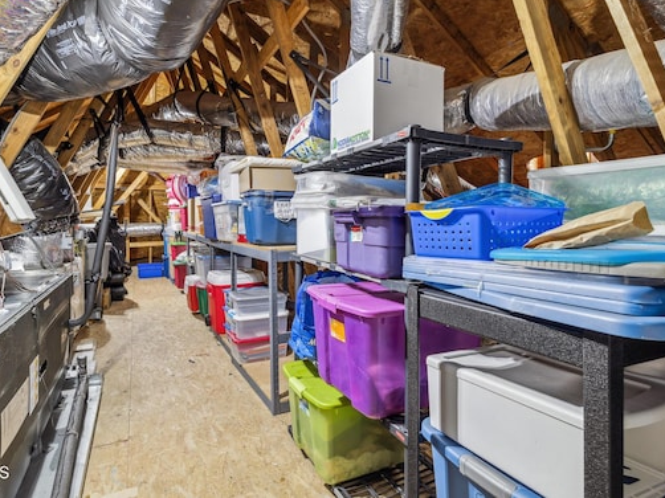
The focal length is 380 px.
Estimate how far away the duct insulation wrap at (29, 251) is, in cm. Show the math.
Opposite edges: (4, 251), (63, 250)
Real span ≈ 34.5 cm
Span in pixels = √((63 − 4)² + (251 − 250)²) = 59 px
Depth = focal length × real span / span in pixels = 380 × 34.5 / 59 = 222.2 cm
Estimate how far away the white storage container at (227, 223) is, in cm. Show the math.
Opposite edges: (226, 200), (226, 241)
Real span ≈ 31.5 cm
Span in pixels = 241 − 200 = 41 px
Depth = focal length × real span / span in pixels = 380 × 31.5 / 41 = 292.0 cm
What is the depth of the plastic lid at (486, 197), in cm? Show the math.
Opposite edges: (425, 205), (565, 204)
Real span ≈ 38.6 cm
Span in pixels = √((565 − 425)² + (205 − 204)²) = 140 px
Depth = focal length × real span / span in pixels = 380 × 38.6 / 140 = 104.8 cm
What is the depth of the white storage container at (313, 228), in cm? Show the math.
Opposite edges: (313, 194), (313, 259)
Real span ≈ 29.3 cm
Span in pixels = 259 − 194 = 65 px
Depth = focal length × real span / span in pixels = 380 × 29.3 / 65 = 171.3 cm
